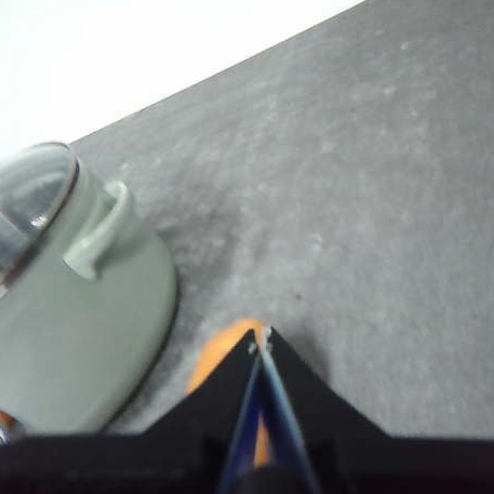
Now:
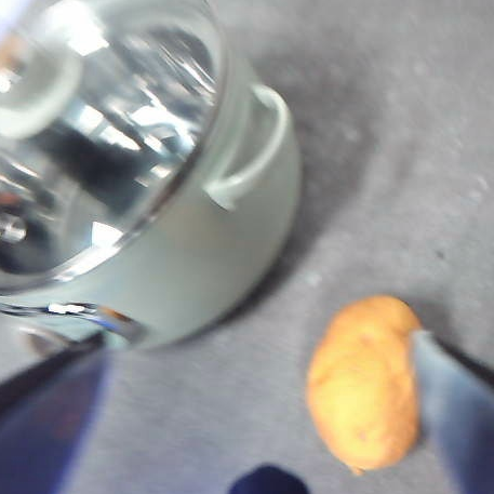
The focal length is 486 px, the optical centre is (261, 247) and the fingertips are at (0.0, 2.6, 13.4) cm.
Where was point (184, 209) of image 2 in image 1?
[40, 277]
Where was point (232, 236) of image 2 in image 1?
[101, 307]
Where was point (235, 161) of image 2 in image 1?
[85, 233]
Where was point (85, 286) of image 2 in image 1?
out of view
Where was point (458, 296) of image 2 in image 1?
[318, 321]
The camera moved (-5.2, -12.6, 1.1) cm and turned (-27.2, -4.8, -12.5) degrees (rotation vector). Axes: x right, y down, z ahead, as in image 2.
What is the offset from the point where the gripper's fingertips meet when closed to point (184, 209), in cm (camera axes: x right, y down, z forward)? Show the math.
Match in image 1: (40, 277)
Lens distortion: small
Without the rotation = (40, 277) rotated by (27.2, 4.8, 12.5) degrees = (92, -12)
Disparity in y = -12 − 209 = -221 px
Pixels from centre = -12 − 247 = -259 px
Depth = (focal length × move down − pixels from centre × move ahead) / disparity = (486 × (-12.6) − (-259) × 1.1) / (-221) = (-6123.6 − (-284.9)) / (-221) = -5838.7 / (-221) = 26.4 cm
Right of the camera = (x − centre x) × depth / focal length = (184 − 261) × 26.4 / 486 = -4.2 cm
Down from the camera = (y − centre y) × depth / focal length = (209 − 247) × 26.4 / 486 = -2.1 cm
Offset = (right, down, depth) − fingertips = (-4.2, -2.1, 26.4) − (0.0, 2.6, 13.4) = (-4.2, -4.7, 13.0) cm
Is that point where the fingertips would close? no
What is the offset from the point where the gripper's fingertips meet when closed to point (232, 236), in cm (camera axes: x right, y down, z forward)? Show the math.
Match in image 1: (101, 307)
Lens distortion: small
Without the rotation = (101, 307) rotated by (27.2, 4.8, 12.5) degrees = (152, 37)
Disparity in y = 37 − 236 = -199 px
Pixels from centre = 37 − 247 = -210 px
Depth = (focal length × move down − pixels from centre × move ahead) / disparity = (486 × (-12.6) − (-210) × 1.1) / (-199) = (-6123.6 − (-231)) / (-199) = -5892.6 / (-199) = 29.6 cm
Right of the camera = (x − centre x) × depth / focal length = (232 − 261) × 29.6 / 486 = -1.8 cm
Down from the camera = (y − centre y) × depth / focal length = (236 − 247) × 29.6 / 486 = -0.7 cm
Offset = (right, down, depth) − fingertips = (-1.8, -0.7, 29.6) − (0.0, 2.6, 13.4) = (-1.8, -3.3, 16.2) cm
Is that point where the fingertips would close? no
